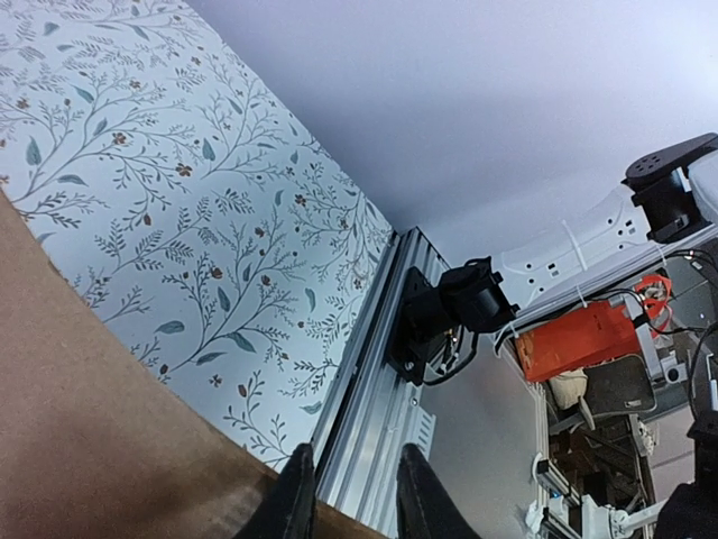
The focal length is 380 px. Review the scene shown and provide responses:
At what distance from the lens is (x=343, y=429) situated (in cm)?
35.8

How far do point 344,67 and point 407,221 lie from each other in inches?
11.86

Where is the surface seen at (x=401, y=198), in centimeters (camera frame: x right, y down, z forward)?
(8.3, -11.7, 68.0)

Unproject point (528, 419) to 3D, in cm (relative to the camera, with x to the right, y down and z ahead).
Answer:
(37.3, 33.5, 71.8)

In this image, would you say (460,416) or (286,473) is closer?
(286,473)

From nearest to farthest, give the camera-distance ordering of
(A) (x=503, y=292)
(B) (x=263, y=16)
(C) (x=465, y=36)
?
1. (A) (x=503, y=292)
2. (C) (x=465, y=36)
3. (B) (x=263, y=16)

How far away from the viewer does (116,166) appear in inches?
11.58

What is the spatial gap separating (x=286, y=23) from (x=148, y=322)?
1.683 feet

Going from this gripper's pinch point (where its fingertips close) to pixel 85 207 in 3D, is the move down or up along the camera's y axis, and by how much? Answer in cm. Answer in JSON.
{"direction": "up", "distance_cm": 9.8}

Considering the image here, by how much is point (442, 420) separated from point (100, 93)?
0.573 meters

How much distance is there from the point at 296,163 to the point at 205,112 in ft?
0.479

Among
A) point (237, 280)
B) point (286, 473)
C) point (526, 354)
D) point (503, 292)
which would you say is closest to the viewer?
point (286, 473)

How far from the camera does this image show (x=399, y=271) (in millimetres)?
581

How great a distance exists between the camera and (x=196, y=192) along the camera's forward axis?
356mm

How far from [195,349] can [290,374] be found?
0.315ft

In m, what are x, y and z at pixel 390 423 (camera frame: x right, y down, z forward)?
(0.041, 0.183, 0.409)

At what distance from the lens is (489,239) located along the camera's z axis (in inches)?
27.53

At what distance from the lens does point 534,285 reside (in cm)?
41.0

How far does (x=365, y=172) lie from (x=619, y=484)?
361.7 cm

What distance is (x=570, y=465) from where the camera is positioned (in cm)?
230.8

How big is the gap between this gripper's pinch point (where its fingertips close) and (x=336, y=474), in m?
0.272

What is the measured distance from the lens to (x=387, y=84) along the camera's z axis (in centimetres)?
56.0

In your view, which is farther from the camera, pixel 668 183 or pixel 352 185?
pixel 352 185

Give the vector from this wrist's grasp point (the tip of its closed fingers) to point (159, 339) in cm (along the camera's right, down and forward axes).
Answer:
(-15.0, 0.6, 17.1)

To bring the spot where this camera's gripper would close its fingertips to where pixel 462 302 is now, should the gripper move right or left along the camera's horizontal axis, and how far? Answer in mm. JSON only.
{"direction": "right", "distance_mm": 130}

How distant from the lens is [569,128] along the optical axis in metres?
0.535

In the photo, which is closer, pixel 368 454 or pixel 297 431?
pixel 297 431
